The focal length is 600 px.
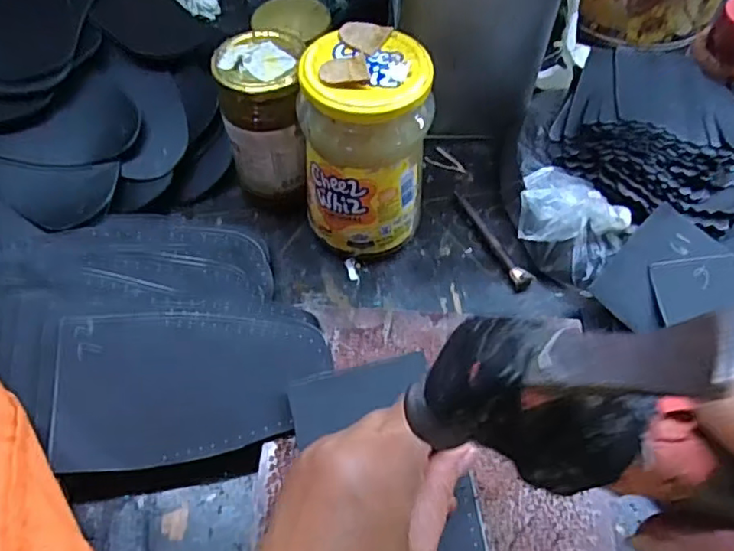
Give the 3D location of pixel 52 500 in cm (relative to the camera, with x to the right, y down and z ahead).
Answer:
(-15.4, 11.0, 29.5)

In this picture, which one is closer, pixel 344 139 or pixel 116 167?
pixel 344 139

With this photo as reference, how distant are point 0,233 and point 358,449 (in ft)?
1.02

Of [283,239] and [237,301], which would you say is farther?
[283,239]

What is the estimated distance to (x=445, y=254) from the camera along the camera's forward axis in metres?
0.42

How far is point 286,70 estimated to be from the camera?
0.36 m

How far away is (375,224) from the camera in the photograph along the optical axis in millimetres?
385

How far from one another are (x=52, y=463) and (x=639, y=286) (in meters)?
0.35

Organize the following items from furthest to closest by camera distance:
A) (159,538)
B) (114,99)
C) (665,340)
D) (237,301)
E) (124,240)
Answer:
(114,99), (124,240), (237,301), (159,538), (665,340)

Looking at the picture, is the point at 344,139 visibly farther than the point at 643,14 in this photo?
No

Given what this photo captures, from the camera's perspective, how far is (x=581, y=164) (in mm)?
400

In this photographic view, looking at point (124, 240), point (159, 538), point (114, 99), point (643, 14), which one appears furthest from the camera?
point (643, 14)

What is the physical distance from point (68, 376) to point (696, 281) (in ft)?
1.22

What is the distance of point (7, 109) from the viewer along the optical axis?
43.7 cm

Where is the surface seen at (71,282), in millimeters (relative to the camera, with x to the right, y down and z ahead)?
(-178, 4, 364)

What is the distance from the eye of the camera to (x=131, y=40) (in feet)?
1.57

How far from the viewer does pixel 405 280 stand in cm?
41.1

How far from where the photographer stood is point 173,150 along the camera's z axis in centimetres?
44.3

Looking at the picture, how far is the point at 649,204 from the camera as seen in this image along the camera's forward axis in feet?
1.28

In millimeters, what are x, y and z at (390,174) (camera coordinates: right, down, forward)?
(14, -59, 356)

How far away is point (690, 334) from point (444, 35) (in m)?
0.33

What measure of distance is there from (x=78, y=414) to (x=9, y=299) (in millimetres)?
82

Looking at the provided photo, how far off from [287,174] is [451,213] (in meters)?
0.12
